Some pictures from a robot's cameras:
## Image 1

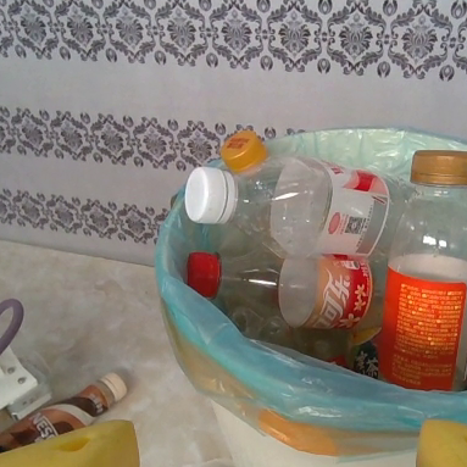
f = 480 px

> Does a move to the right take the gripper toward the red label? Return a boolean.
True
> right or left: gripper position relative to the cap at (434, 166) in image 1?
Left
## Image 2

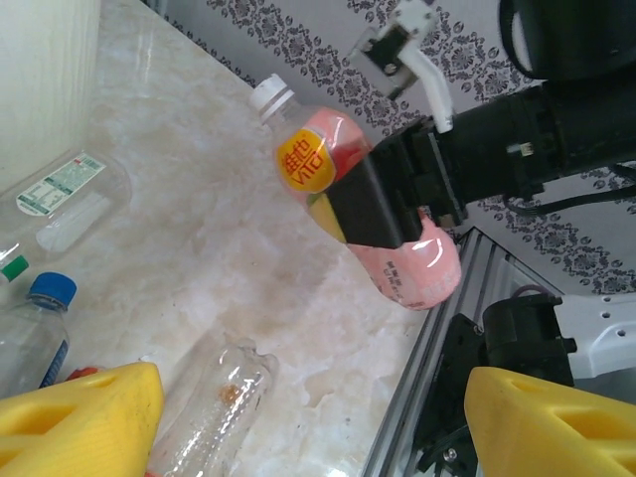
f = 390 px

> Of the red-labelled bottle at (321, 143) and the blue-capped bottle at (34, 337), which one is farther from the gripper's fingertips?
The blue-capped bottle
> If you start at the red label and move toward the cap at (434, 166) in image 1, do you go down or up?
Up
